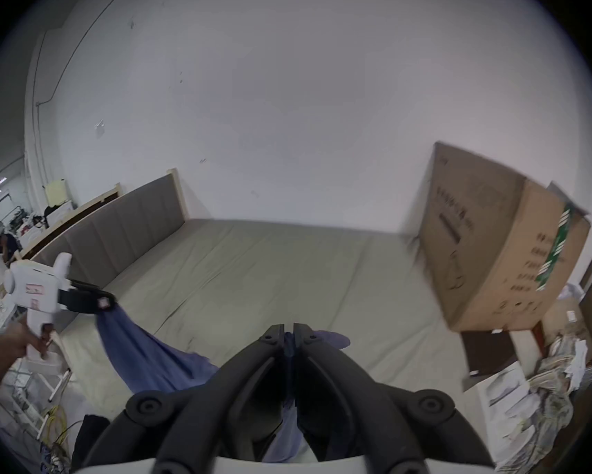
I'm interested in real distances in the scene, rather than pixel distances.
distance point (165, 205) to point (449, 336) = 155.0 cm.
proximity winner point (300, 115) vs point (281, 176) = Point (300, 115).
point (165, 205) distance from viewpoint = 106.8 cm.
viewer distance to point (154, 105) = 90.3 cm.
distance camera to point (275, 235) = 99.6 cm.
